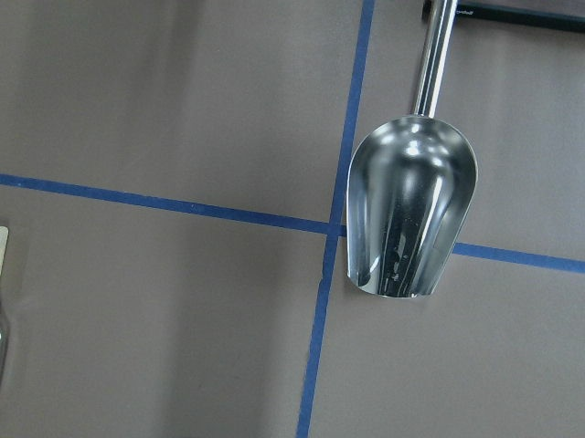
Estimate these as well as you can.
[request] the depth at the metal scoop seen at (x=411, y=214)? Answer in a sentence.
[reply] From the lens, the metal scoop seen at (x=411, y=214) is about 13.1 inches away.
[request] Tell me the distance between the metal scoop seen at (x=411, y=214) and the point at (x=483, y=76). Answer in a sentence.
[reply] The point at (x=483, y=76) lies at a distance from the metal scoop seen at (x=411, y=214) of about 5.7 inches.
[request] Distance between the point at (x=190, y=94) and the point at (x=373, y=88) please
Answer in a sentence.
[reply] Going straight from the point at (x=190, y=94) to the point at (x=373, y=88) covers 6.4 inches.
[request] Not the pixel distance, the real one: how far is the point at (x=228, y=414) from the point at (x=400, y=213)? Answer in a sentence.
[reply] The distance from the point at (x=228, y=414) to the point at (x=400, y=213) is 8.8 inches.
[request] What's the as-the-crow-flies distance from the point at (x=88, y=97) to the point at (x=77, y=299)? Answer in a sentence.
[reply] The segment joining the point at (x=88, y=97) and the point at (x=77, y=299) has a length of 7.2 inches.
